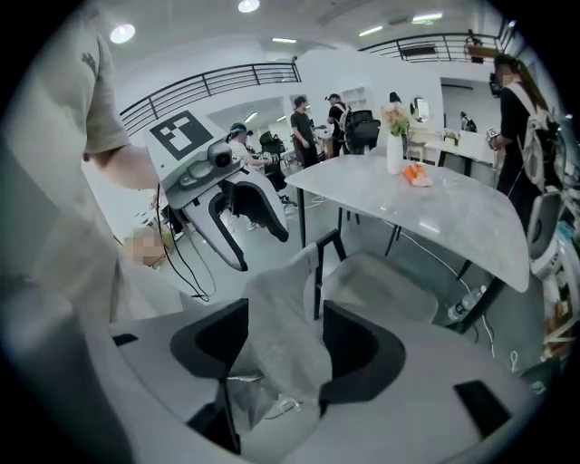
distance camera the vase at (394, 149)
46.1cm
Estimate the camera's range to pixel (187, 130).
11.2cm
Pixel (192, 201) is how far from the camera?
14.2cm
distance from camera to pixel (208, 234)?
13.7cm
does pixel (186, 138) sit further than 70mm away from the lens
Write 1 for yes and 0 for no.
1
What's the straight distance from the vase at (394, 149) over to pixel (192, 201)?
74.4cm
